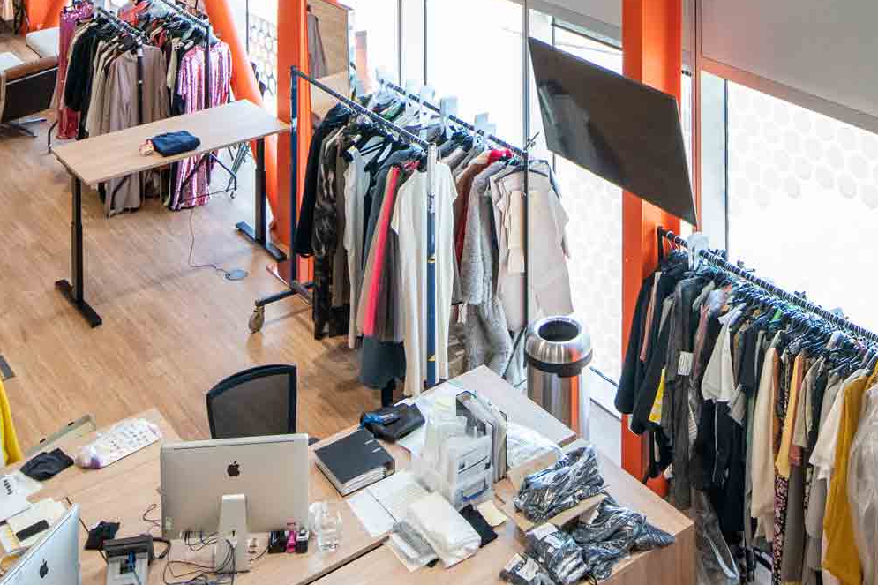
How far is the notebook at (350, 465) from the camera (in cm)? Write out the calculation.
Edges: (325, 476), (386, 446)
True size ≈ 25.8 cm
Size in the image = √((386 − 325)² + (476 − 446)²) = 68 px
Focal length ≈ 1380 px
Distance = focal length × true size ÷ size in the image = 1380 × 25.8 ÷ 68 = 523.6 cm
